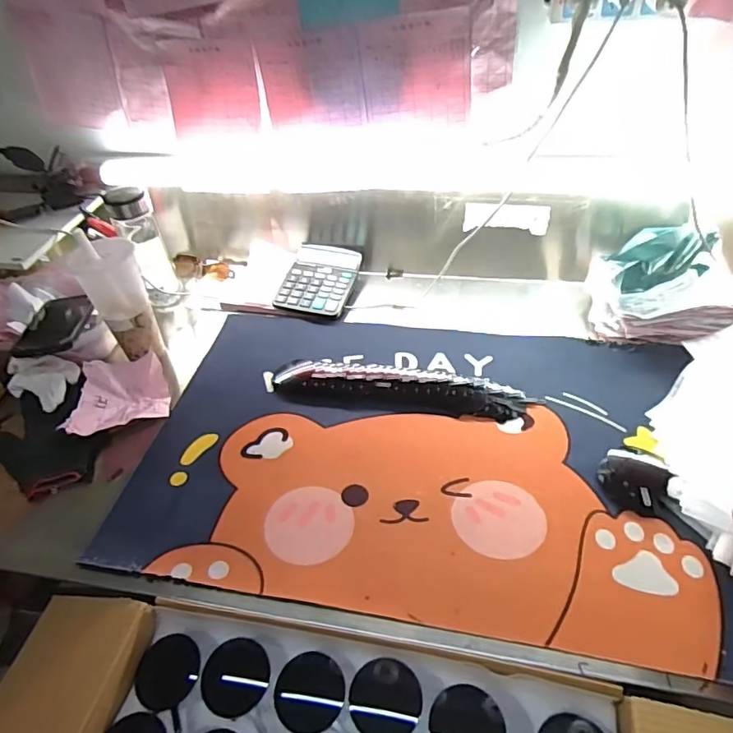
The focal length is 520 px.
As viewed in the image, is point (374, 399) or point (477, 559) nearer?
point (477, 559)

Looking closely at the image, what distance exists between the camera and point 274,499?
60.0 cm

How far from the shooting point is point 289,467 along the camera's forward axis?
63.8cm

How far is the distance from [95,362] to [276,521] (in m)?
0.399

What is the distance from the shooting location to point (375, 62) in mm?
694

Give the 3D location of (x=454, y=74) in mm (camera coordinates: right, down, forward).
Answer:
(117, -387, 686)

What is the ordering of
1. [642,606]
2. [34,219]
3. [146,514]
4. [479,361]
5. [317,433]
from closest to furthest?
1. [642,606]
2. [146,514]
3. [317,433]
4. [479,361]
5. [34,219]

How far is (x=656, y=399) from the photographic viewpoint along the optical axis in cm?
66.6

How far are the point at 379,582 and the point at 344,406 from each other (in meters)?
0.242

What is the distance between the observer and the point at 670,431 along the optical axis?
623mm

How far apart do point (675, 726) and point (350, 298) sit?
670 millimetres

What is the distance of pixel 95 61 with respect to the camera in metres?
0.771

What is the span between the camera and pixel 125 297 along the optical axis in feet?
2.483

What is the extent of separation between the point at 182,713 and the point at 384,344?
1.690 ft

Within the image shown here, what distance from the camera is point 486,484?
59.3 cm

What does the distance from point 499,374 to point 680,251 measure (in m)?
0.290

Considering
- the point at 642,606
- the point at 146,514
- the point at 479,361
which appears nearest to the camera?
the point at 642,606

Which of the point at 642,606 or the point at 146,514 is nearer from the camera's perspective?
the point at 642,606

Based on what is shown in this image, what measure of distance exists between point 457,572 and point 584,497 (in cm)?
17.0

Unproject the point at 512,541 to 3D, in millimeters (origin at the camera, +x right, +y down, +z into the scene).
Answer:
(152, 183, 540)

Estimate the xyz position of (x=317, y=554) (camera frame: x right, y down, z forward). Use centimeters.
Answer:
(-5.2, 19.9, 54.7)

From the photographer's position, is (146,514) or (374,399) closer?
(146,514)

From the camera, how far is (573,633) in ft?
1.569
